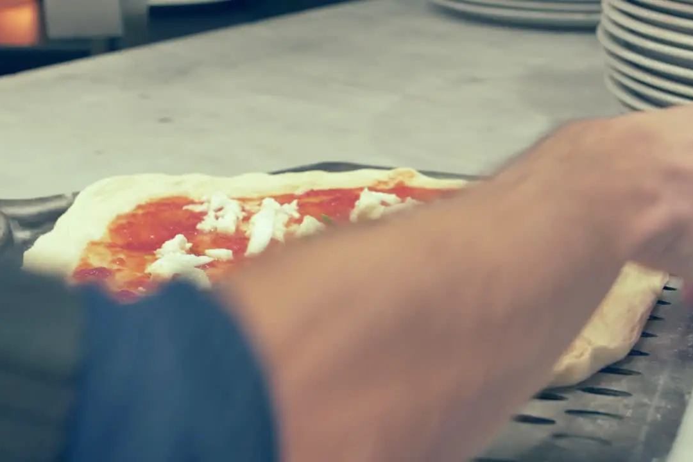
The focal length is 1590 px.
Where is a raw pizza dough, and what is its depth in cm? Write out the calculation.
Pixel: (146, 188)
Edge pixels: (82, 193), (649, 312)
Apparent size = √((649 − 82)² + (312 − 193)²) = 579 px
Actual size ≈ 32.7 cm
Distance from the camera = focal length × actual size ÷ apparent size = 1590 × 32.7 ÷ 579 = 89.8 cm
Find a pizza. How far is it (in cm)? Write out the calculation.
Pixel: (270, 218)
Edge pixels: (68, 213), (659, 287)
Apparent size = √((659 − 68)² + (287 − 213)²) = 596 px
Actual size ≈ 33.9 cm
Distance from the camera = focal length × actual size ÷ apparent size = 1590 × 33.9 ÷ 596 = 90.4 cm
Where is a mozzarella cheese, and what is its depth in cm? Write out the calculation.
Pixel: (378, 205)
Edge pixels: (350, 211), (418, 201)
Apparent size = √((418 − 350)² + (211 − 201)²) = 69 px
Actual size ≈ 3.8 cm
Distance from the camera = focal length × actual size ÷ apparent size = 1590 × 3.8 ÷ 69 = 87.6 cm
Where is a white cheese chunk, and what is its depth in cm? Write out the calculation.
Pixel: (179, 262)
Edge pixels: (154, 254), (208, 275)
Apparent size = √((208 − 154)² + (275 − 254)²) = 58 px
Actual size ≈ 3.1 cm
Distance from the camera = focal length × actual size ÷ apparent size = 1590 × 3.1 ÷ 58 = 85.0 cm
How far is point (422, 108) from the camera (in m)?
1.186
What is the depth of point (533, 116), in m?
1.145
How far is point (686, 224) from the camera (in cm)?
69.6
